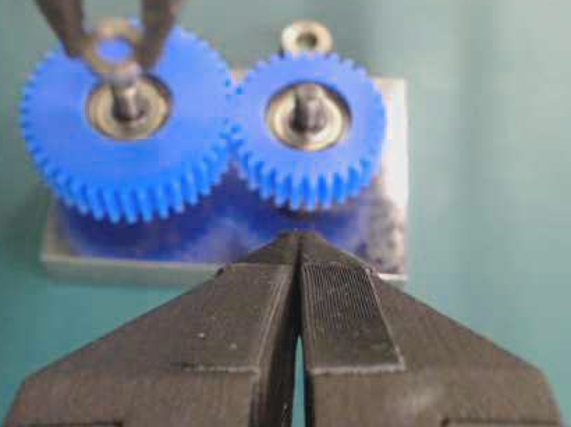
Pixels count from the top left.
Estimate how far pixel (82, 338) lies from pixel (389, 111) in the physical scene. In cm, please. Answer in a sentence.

Between pixel (389, 111) and pixel (82, 338), the distance is 17 centimetres.

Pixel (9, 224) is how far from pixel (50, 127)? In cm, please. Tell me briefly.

Straight-line distance, pixel (50, 127) to pixel (9, 224): 7 centimetres.

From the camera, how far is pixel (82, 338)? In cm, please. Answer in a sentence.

The depth at pixel (82, 338) is 38 centimetres.

